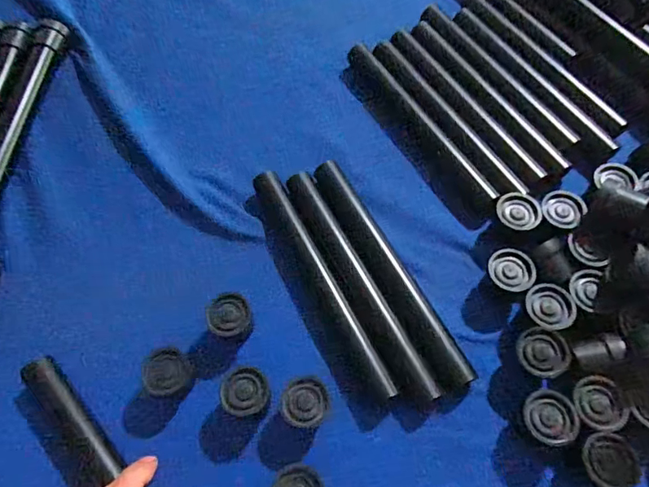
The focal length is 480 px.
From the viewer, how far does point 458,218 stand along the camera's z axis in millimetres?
432

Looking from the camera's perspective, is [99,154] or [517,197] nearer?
[517,197]

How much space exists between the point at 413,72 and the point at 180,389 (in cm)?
36.7

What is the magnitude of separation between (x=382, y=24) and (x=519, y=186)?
0.802 feet

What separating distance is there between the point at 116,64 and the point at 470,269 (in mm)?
429

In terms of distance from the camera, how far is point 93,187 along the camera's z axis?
45.6 cm

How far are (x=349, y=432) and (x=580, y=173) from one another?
0.304m

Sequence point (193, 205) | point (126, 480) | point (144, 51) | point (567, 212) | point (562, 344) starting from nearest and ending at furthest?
point (126, 480) → point (562, 344) → point (567, 212) → point (193, 205) → point (144, 51)

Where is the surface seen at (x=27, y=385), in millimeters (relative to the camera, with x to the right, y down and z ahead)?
(-224, 107, 356)

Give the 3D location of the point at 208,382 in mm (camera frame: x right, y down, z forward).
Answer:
(-90, 107, 367)

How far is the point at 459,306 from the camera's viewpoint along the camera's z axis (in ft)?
1.287

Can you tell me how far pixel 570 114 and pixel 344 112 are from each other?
21.4 cm

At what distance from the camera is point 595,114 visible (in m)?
0.446

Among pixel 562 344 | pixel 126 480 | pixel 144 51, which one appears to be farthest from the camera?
pixel 144 51

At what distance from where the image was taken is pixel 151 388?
0.358 m

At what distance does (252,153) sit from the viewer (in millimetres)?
467

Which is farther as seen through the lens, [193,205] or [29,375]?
[193,205]

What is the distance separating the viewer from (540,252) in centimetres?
38.4

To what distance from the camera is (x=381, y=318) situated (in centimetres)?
37.0

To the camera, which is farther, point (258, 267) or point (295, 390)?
point (258, 267)

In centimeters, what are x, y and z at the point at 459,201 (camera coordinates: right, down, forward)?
(12.3, -3.8, 43.6)

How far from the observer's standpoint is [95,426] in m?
0.342

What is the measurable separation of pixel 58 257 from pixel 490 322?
0.374m
